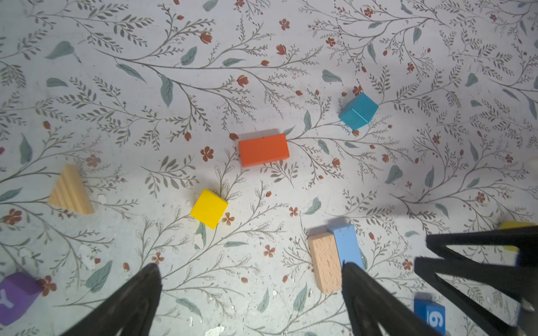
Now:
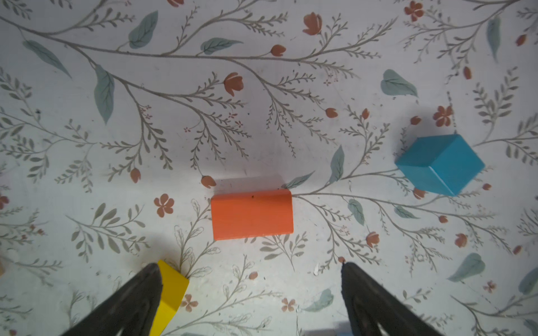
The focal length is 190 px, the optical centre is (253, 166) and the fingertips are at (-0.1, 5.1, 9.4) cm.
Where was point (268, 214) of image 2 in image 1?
[273, 146]
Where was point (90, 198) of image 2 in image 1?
[158, 153]
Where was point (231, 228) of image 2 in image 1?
[253, 157]
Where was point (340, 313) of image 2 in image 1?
[327, 213]
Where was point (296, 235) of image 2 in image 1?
[291, 164]
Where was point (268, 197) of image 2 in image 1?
[272, 136]
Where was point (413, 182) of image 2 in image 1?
[351, 126]
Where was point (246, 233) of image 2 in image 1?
[262, 159]
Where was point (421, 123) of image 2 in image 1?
[347, 95]
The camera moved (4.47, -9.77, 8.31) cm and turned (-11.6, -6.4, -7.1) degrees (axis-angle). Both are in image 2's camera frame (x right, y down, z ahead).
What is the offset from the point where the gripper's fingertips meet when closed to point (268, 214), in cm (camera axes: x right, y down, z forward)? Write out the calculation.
In image 1: (273, 146)
Lens distortion: small
With the camera's turn undone = (273, 146) rotated by (11.6, 6.4, 7.1) degrees = (301, 109)
Parallax in y = 109 - 214 = -105 px
Pixels from centre = 109 - 166 = -57 px
Depth = (focal length * move down - pixels from centre * move ahead) / parallax = (190 * (-9.77) - (-57) * 8.31) / (-105) = (-1856.3 - (-473.67)) / (-105) = -1382.63 / (-105) = 13.2 cm
Right of the camera = (x - centre x) * depth / focal length = (268 - 253) * 13.2 / 190 = 1.0 cm
Down from the camera = (y - centre y) * depth / focal length = (214 - 166) * 13.2 / 190 = 3.3 cm
From the fingertips = (right, down, depth) - fingertips = (1.0, 3.3, 13.2) - (-0.1, 5.1, 9.4) = (1.1, -1.8, 3.8) cm
Between the fingers? no
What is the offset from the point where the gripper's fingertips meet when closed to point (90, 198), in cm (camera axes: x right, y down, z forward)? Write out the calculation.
In image 1: (158, 153)
Lens distortion: small
With the camera's turn undone = (158, 153) rotated by (11.6, 6.4, 7.1) degrees = (185, 104)
Parallax in x = 185 - 90 = 95 px
Pixels from centre = 185 - 253 = -68 px
Depth = (focal length * move right - pixels from centre * move ahead) / parallax = (190 * 4.47 - (-68) * 8.31) / 95 = (849.3 - (-565.08)) / 95 = 1414.38 / 95 = 14.9 cm
Right of the camera ~ -12.8 cm
Down from the camera ~ 2.3 cm
From the fingertips = (right, down, depth) - fingertips = (-12.8, 2.3, 14.9) - (-0.1, 5.1, 9.4) = (-12.7, -2.8, 5.5) cm
Between the fingers? no
